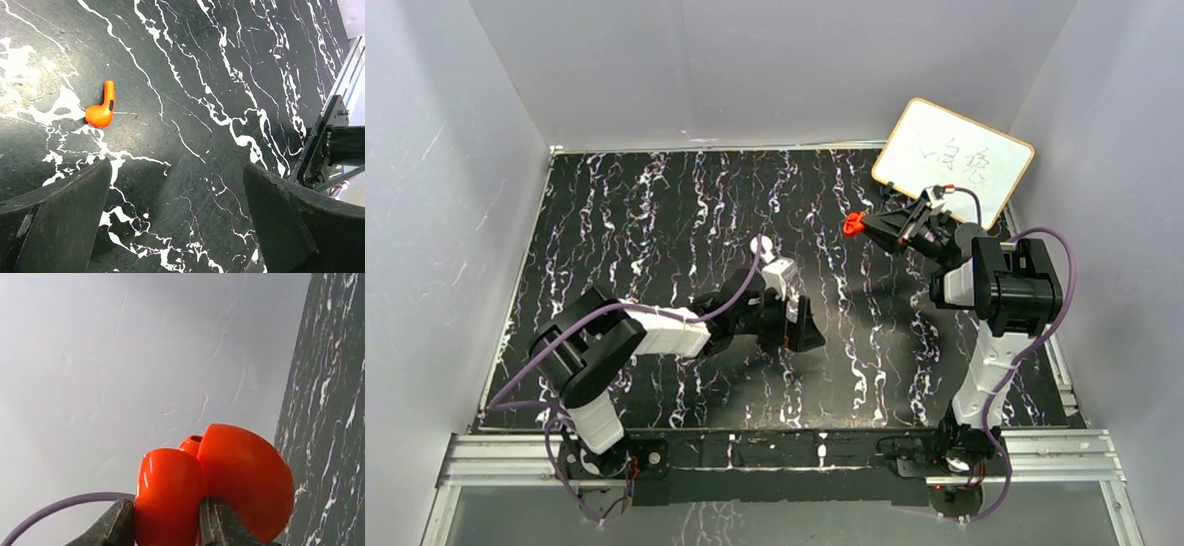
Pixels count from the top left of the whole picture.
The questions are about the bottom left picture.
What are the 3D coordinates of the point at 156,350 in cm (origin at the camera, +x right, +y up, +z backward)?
(-4.7, 10.8, -89.3)

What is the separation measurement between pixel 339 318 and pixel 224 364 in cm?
31.3

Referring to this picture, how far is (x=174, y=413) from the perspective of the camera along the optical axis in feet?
2.99

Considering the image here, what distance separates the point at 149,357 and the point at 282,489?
0.76m

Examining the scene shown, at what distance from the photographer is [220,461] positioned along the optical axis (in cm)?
14.2

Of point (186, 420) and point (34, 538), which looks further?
point (34, 538)

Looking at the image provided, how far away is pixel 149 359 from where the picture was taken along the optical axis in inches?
35.28

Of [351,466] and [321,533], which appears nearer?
[351,466]

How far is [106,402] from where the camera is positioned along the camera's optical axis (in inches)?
36.03

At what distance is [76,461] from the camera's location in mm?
939

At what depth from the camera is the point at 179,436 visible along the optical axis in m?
0.92

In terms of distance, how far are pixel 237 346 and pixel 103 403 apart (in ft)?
0.92

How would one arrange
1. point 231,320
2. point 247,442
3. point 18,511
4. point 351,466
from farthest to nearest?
point 18,511, point 231,320, point 351,466, point 247,442

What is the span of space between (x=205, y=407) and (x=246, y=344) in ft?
0.45

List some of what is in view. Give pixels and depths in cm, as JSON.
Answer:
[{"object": "charging case", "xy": [167, 489], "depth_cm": 13.1}]

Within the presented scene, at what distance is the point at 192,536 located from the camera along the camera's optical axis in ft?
0.44

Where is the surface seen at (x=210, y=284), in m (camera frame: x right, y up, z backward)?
(0.051, 0.224, -0.866)

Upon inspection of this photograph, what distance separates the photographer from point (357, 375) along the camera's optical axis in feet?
1.60
